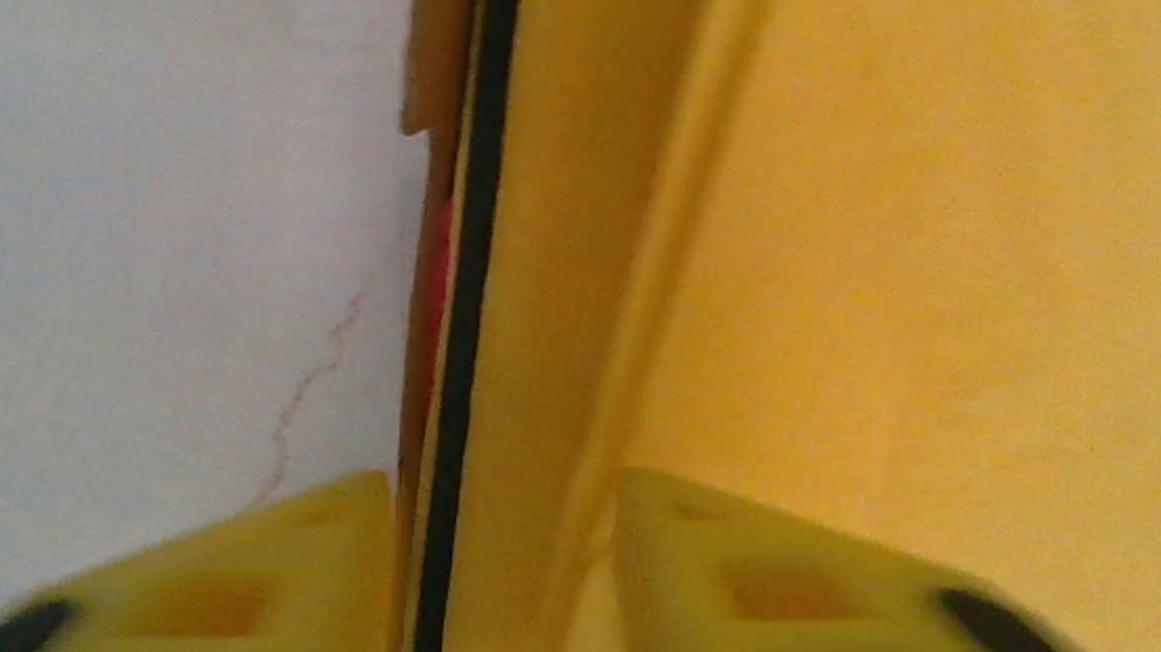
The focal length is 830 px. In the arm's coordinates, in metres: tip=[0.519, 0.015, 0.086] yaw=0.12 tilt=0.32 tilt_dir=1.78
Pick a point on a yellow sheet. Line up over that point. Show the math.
Yellow sheet: pixel (909, 165)
Going straight down, the gripper lands at: (509, 402)
Gap right in the picture ≈ 0.061 m
Gap up in the picture ≈ 0.036 m
Picture right, in the arm's axes = (cos(yaw), sin(yaw)) = (cos(0.12), sin(0.12)) = (0.993, 0.120)
Picture up, in the arm's axes = (-sin(yaw), cos(yaw)) = (-0.120, 0.993)
Move = gap right × picture right + gap up × picture up = 0.061 × (0.993, 0.120) + 0.036 × (-0.120, 0.993) = (0.056, 0.043) m
New position = tip + move = (0.519, 0.015) + (0.056, 0.043) = (0.575, 0.058) m
Distance to move = √(0.056² + 0.043²) = 0.071 m
Lined up before moving (within 0.02 m)? 0.071 ≥ 0.02, so no
